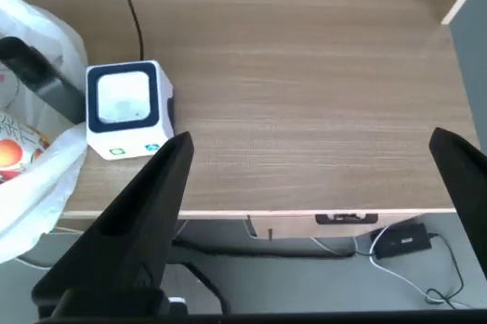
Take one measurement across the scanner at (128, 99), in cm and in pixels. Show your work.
Physical size ≈ 12.5 cm
Edges: (127, 62), (131, 156)
Size in the image = √((131 - 127)² + (156 - 62)²) = 94 px
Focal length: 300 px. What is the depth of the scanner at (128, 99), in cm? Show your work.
Depth = focal length × physical size / size in the image = 300 × 12.5 / 94 = 39.9 cm
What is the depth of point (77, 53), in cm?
43.8
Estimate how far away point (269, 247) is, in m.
1.077
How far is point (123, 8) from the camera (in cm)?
51.1
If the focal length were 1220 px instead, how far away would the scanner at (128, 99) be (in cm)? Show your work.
Depth = focal length × physical size / size in the image = 1220 × 12.5 / 94 = 162.2 cm
